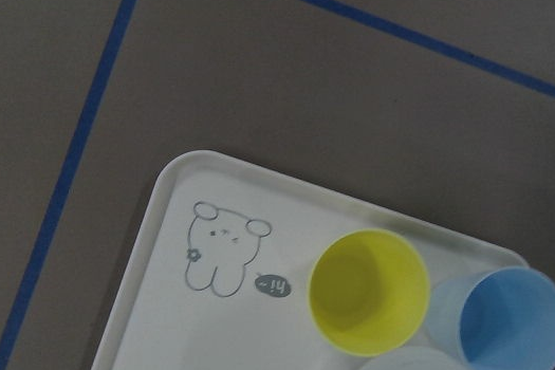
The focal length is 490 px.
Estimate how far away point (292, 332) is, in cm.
35.7
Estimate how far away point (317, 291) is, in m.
0.361
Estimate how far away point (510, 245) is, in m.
0.388
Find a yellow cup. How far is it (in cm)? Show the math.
Pixel: (369, 280)
Opposite edges: (311, 315), (426, 269)
Apparent size = sqrt((426 - 311)**2 + (315 - 269)**2) = 124 px
Real size ~ 8.8 cm
Depth = focal length * real size / apparent size = 490 * 8.8 / 124 = 34.8 cm
